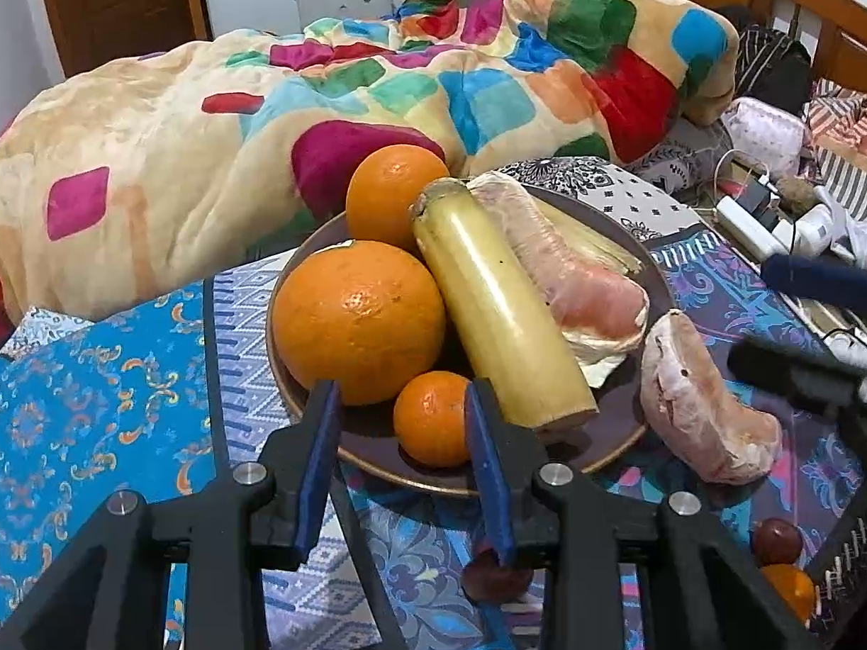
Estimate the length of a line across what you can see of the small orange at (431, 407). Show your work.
Physical span ≈ 3.2 cm
Opposite edges: (431, 371), (431, 466)
Span in the image = 466 - 371 = 95 px
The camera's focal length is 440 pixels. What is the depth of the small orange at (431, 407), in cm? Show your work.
Depth = focal length · physical span / span in the image = 440 · 3.2 / 95 = 14.8 cm
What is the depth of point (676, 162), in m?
0.563
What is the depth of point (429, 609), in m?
0.119
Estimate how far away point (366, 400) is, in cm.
15.4
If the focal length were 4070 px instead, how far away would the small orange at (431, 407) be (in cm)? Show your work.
Depth = focal length · physical span / span in the image = 4070 · 3.2 / 95 = 137.1 cm
